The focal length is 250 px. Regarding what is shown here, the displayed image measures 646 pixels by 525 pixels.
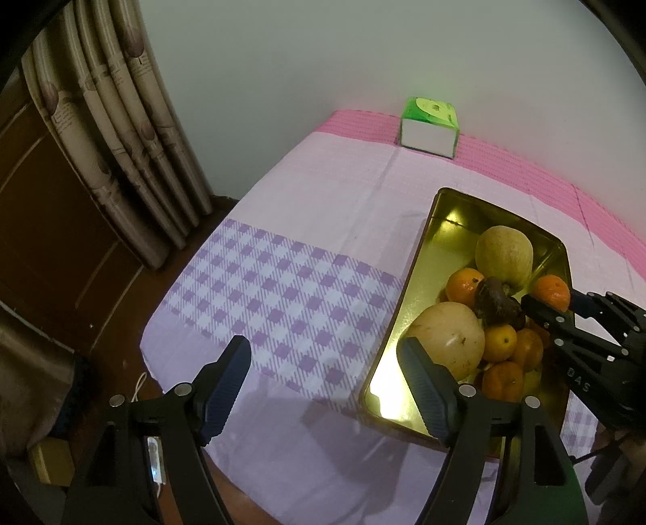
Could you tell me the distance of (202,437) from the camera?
0.057 m

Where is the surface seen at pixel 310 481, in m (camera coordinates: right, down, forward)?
(-0.010, 0.159, 0.142)

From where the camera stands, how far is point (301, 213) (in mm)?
291

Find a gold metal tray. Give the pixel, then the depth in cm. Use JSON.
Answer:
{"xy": [440, 218], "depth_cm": 26.6}

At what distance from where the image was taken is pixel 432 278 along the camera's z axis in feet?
0.748

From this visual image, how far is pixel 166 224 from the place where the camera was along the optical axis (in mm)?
817

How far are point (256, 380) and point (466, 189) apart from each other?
0.353 meters

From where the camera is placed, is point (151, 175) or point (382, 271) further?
point (151, 175)

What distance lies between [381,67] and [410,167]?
0.250m

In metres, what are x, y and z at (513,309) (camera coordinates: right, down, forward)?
(0.146, 0.027, 0.148)

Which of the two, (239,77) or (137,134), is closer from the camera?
(239,77)

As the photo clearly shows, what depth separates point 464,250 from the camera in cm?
24.2

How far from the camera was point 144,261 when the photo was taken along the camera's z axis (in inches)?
32.23

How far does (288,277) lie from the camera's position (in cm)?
24.5

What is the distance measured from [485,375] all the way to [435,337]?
68 mm

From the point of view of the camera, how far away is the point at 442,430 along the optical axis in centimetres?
6.3

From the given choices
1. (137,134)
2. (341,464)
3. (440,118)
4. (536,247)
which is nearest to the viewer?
(341,464)

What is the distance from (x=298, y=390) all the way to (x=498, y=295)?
0.172 m
